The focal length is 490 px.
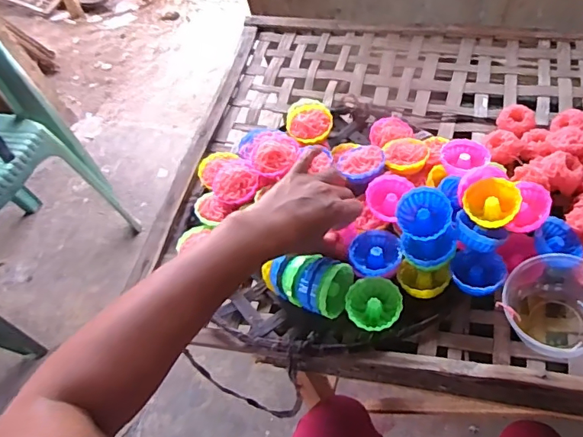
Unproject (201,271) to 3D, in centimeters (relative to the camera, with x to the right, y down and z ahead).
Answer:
(-7.3, 4.7, 43.8)

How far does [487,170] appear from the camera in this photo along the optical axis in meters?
0.544

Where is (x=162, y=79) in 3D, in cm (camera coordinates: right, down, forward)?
(-48.2, -53.9, 211.0)

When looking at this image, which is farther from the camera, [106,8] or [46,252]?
[106,8]

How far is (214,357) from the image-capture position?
1.266 metres

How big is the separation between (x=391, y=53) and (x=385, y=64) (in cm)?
2.8

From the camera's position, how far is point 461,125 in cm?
69.7

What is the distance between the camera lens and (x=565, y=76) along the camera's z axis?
27.82 inches

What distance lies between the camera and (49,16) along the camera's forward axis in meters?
2.466

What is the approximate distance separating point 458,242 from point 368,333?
0.469ft

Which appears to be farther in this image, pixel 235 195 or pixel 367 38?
pixel 367 38

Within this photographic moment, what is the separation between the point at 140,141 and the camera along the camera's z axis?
72.65 inches

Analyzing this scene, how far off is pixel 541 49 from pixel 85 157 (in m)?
1.137

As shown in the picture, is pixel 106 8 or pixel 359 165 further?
pixel 106 8

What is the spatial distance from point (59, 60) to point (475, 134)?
1.970 metres

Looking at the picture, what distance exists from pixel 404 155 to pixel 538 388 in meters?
0.322

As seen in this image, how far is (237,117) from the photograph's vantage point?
31.23 inches

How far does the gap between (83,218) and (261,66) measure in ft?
3.391

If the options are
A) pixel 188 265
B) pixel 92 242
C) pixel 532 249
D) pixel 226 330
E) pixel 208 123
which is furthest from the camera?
pixel 92 242

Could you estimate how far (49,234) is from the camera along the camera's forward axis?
5.443 ft

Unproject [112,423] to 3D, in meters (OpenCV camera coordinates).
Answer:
(-0.136, 0.162, 0.403)

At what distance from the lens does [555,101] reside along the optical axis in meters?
0.683

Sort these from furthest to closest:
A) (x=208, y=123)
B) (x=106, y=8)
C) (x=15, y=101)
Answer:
(x=106, y=8)
(x=15, y=101)
(x=208, y=123)
